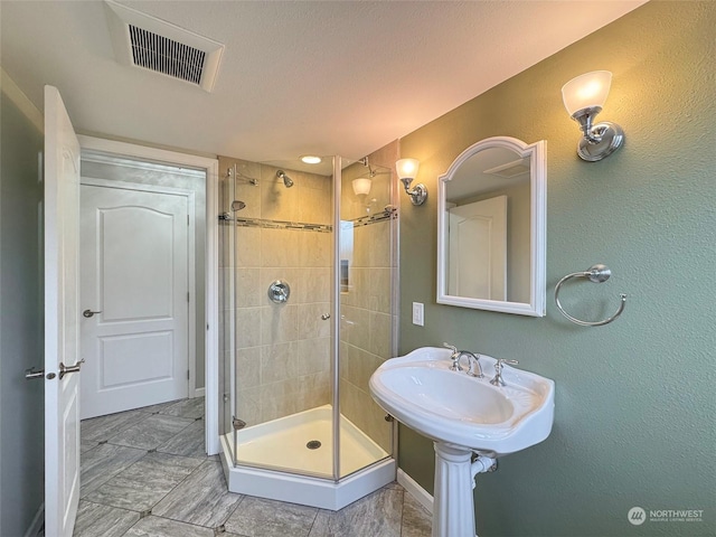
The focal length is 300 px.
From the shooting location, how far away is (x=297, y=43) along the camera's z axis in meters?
1.10

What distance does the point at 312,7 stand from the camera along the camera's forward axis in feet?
3.11

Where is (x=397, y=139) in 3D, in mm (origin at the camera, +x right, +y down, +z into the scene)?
(261, -850, 1960)

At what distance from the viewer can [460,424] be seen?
940mm

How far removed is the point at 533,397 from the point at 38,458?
96.3 inches

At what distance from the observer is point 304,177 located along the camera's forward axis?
2461 millimetres

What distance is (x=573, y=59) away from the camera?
1113mm

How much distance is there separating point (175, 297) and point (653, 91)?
144 inches

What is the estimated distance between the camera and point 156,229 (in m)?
2.97

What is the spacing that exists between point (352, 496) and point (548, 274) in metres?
1.65

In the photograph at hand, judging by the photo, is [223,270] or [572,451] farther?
[223,270]

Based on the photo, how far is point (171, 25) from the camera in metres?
1.01

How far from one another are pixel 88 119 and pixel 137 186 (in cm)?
138

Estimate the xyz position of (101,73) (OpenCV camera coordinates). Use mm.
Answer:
(-1092, -830, 1267)

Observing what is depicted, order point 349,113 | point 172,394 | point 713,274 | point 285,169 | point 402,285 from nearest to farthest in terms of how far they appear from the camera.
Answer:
point 713,274 → point 349,113 → point 402,285 → point 285,169 → point 172,394

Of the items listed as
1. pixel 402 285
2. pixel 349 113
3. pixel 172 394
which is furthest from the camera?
pixel 172 394

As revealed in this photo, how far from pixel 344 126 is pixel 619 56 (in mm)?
1231

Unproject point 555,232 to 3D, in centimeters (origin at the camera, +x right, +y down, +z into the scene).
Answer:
(77, -14, 116)

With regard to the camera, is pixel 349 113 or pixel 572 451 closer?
pixel 572 451

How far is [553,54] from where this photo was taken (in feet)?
3.81

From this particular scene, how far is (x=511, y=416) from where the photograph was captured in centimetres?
104

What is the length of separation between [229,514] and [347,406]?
871 millimetres
